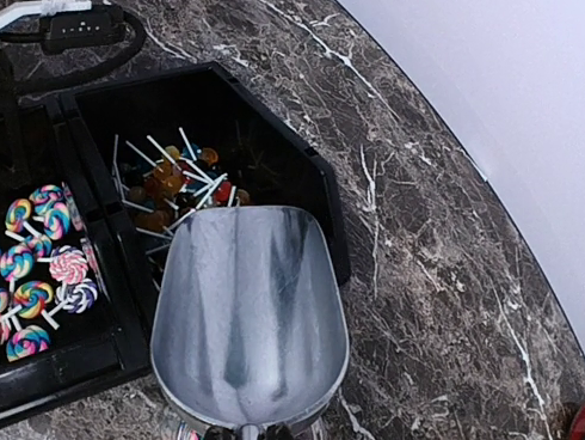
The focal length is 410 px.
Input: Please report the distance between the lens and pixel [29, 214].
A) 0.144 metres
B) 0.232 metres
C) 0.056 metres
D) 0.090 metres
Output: B) 0.232 metres
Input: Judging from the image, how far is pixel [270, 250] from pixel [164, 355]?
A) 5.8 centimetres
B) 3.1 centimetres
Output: A) 5.8 centimetres
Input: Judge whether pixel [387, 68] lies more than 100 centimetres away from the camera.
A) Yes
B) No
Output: B) No
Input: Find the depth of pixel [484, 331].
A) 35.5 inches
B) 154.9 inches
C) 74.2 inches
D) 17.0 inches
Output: D) 17.0 inches
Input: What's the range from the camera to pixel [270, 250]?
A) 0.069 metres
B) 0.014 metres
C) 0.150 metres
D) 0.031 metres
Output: C) 0.150 metres
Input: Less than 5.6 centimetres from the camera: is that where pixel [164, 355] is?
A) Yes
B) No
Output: B) No
